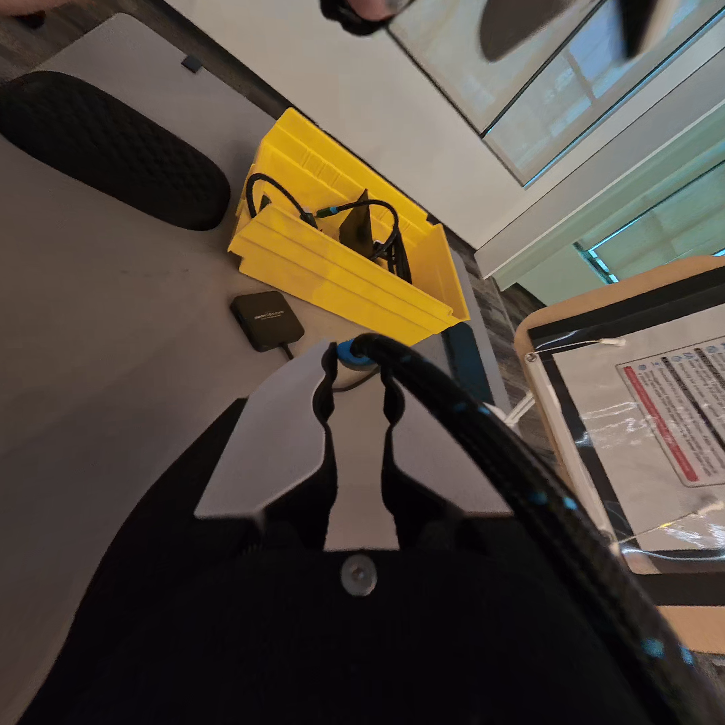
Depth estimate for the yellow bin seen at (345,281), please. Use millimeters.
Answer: About 348 millimeters.
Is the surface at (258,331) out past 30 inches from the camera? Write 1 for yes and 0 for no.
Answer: 0
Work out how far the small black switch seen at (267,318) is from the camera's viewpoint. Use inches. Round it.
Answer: About 13 inches.
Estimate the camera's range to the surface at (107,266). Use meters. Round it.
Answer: About 0.26 meters.
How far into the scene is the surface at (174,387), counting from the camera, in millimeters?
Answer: About 247 millimeters.
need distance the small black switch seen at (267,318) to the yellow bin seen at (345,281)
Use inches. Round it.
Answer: About 4 inches.
